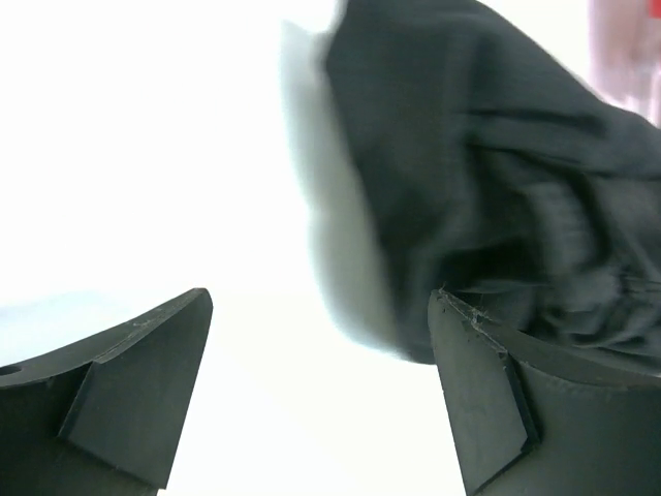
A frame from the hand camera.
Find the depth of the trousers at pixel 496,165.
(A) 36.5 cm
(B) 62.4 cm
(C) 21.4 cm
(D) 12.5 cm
(C)
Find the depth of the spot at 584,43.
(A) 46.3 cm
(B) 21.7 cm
(A)
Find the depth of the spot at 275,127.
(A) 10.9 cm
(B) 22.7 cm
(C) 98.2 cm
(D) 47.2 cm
(B)
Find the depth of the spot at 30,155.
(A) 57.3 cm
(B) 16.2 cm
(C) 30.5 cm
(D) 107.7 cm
(B)
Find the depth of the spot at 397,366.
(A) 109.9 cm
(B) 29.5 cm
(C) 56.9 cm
(B)
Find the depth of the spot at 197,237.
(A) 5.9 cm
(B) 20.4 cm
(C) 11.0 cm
(B)
